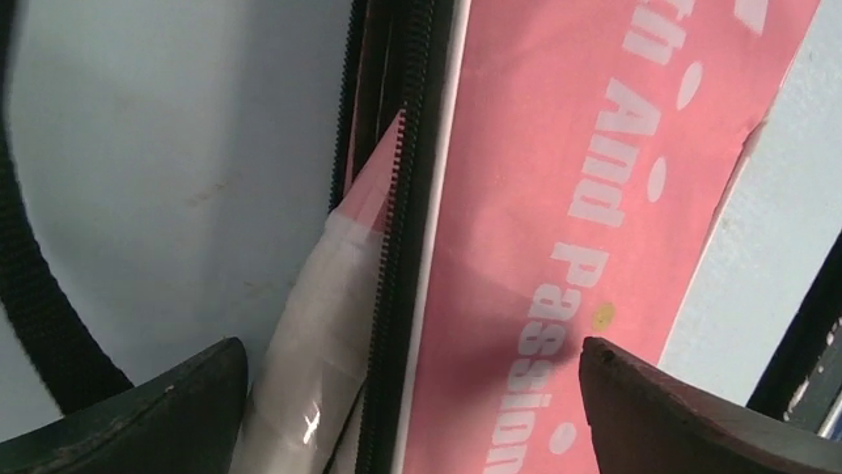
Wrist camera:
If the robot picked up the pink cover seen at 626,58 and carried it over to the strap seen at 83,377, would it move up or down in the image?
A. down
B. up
A

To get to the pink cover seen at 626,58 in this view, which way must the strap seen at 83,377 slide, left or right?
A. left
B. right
B

